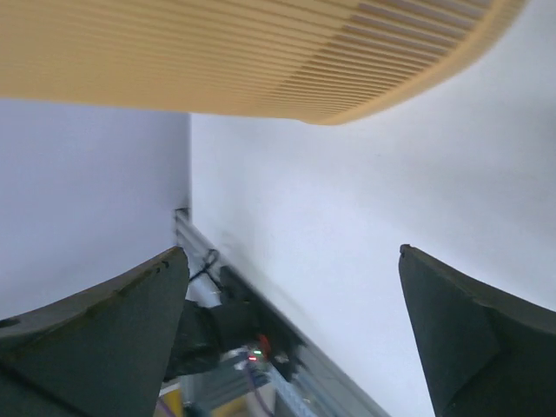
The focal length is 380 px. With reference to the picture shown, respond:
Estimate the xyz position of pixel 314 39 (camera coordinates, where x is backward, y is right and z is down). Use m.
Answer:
(-0.172, 0.017, -0.078)

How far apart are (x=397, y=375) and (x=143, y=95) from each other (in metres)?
0.29

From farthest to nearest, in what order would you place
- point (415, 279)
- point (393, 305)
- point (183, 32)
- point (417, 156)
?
1. point (393, 305)
2. point (417, 156)
3. point (183, 32)
4. point (415, 279)

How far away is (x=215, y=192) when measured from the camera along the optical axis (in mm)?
577

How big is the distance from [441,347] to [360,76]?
16.1cm

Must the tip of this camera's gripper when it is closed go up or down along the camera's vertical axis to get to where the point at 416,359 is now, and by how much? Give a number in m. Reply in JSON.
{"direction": "down", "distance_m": 0.102}

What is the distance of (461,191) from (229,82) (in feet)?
0.53

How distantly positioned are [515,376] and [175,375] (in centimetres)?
42.7

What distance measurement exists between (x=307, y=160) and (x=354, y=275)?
12.1cm

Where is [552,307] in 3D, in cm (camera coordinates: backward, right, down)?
(-20.3, 15.7, 5.7)

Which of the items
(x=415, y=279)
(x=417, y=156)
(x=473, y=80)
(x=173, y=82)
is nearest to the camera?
(x=415, y=279)

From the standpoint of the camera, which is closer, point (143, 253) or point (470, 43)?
point (470, 43)

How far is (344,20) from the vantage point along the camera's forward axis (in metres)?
0.16

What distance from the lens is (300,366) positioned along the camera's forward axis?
448 millimetres

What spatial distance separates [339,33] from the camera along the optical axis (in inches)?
6.75

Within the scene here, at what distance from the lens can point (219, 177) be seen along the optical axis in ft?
1.82

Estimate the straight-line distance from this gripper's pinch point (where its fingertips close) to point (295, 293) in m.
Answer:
0.29

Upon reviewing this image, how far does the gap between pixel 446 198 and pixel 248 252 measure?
312 mm

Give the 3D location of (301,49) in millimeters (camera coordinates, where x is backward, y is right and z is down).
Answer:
(-178, 11, -76)

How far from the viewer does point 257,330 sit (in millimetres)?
499

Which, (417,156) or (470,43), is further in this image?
(417,156)

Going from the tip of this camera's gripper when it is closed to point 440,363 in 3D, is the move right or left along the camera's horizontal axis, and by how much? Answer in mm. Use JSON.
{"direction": "right", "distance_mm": 41}

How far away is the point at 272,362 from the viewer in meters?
0.50

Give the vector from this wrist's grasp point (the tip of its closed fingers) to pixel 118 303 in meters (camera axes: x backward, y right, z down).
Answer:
(0.056, -0.046, 0.004)

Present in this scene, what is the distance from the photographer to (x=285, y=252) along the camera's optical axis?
43.4 cm

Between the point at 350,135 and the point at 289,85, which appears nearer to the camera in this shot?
the point at 289,85

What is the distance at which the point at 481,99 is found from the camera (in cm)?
21.9
